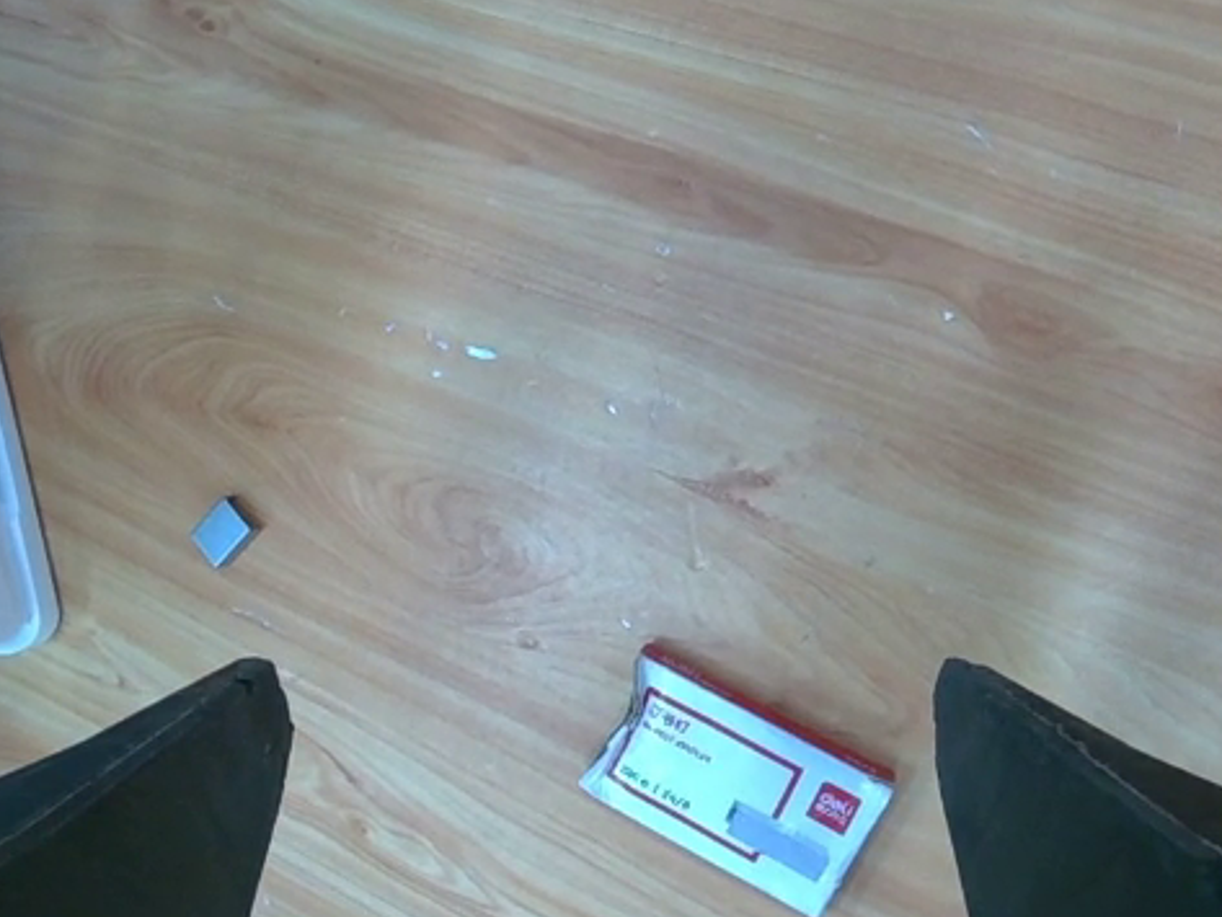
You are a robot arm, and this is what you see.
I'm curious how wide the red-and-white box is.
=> 4 cm
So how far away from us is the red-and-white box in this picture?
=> 27 cm
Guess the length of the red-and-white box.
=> 6 cm
